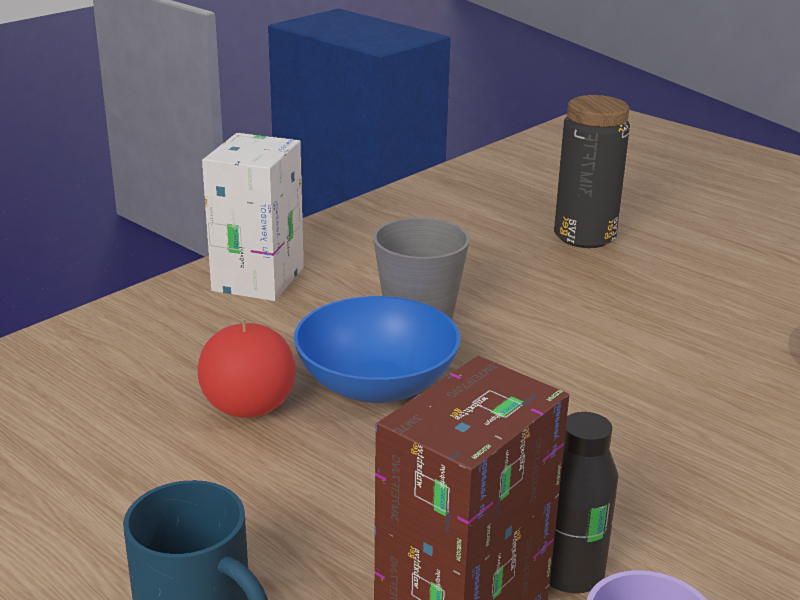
Give the depth of the box at pixel <254, 215> relative to the camera. Answer in centimeters. 102.4 cm
How far from the camera would you say the bottle at pixel <584, 504> is (centimeters)? 68.6 cm
please estimate depth for the cup at pixel <422, 273>
Answer in centimeters. 96.4 cm
What is the Euclidean distance between the spot at <102, 536> and the bowl at pixel <376, 347> (centimeters)? 30.5 cm
For this photo, is the spot at <575, 522> or the bowl at pixel <376, 347> closer to the camera? The spot at <575, 522>
